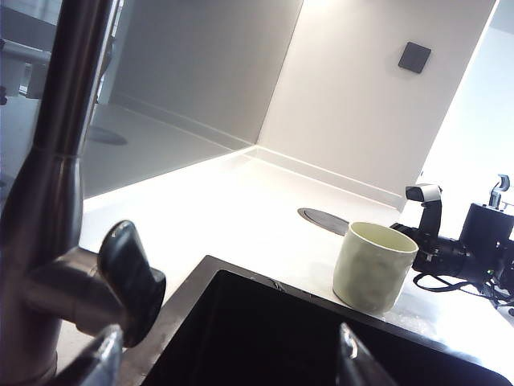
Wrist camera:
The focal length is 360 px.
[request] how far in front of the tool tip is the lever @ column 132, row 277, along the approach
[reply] 5.3 cm or so.
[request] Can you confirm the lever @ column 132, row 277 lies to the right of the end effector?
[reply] No.
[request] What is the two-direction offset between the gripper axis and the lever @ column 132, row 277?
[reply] Move 4.6 cm left and 2.6 cm down.
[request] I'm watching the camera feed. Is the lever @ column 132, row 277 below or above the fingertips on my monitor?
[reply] The lever @ column 132, row 277 appears above the fingertips in the photo.
